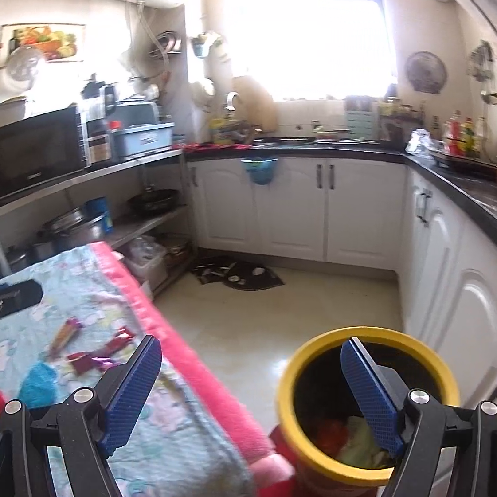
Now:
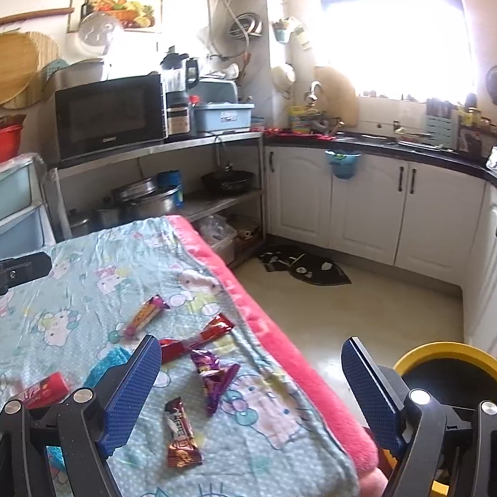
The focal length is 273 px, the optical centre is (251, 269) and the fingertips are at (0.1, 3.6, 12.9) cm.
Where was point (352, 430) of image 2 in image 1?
[235, 419]
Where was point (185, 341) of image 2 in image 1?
[94, 353]
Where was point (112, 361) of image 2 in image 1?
[38, 377]
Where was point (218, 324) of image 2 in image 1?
[121, 335]
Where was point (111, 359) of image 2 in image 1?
[37, 376]
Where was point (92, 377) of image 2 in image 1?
[23, 392]
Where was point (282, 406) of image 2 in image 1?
[171, 401]
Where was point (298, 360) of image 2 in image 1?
[189, 359]
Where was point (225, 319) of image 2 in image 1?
[127, 331]
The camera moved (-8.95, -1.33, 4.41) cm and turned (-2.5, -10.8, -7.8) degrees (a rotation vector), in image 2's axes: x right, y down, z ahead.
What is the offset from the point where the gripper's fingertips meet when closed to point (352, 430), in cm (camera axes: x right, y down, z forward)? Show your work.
Match in image 1: (235, 419)
Lens distortion: too large to triangulate
Depth ~ 23.0 cm
Right of the camera ~ 10.4 cm
Down from the camera ~ 16.5 cm
From the fingertips = (right, down, depth) - fingertips = (10.4, 16.5, 23.0) - (0.1, 3.6, 12.9) = (10.3, 12.9, 10.1) cm
If I closed now, would that point be between the fingertips? no
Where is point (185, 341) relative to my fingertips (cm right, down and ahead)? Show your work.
Match in image 1: (94, 353)
Lens distortion: too large to triangulate
Depth ~ 33.1 cm
Right of the camera ~ -8.3 cm
Down from the camera ~ 9.1 cm
From the fingertips = (right, down, depth) - fingertips = (-8.3, 9.1, 33.1) - (0.1, 3.6, 12.9) = (-8.4, 5.5, 20.2) cm
If I closed now, would that point be between the fingertips? no
